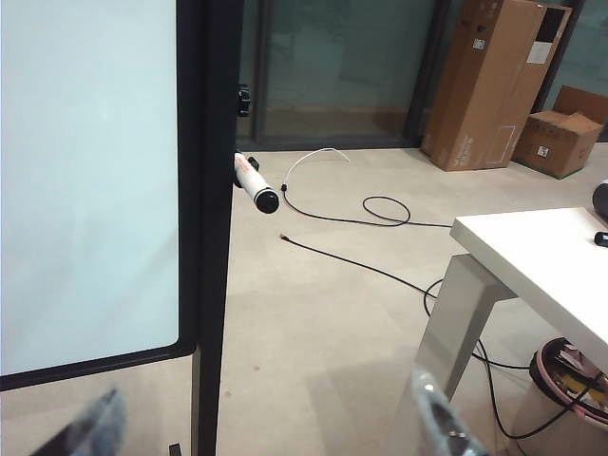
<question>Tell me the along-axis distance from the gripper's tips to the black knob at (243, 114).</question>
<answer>About 0.229 m</answer>
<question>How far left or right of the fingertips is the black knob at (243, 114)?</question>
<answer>Left: 0.041 m</answer>
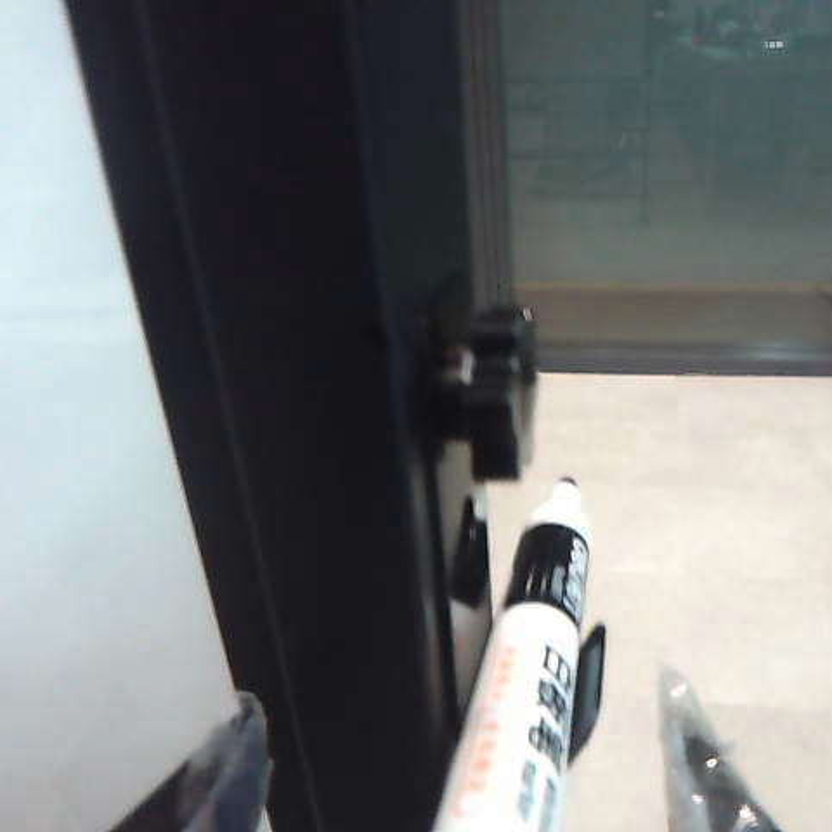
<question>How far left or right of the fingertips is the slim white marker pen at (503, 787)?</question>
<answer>Right: 0.005 m</answer>
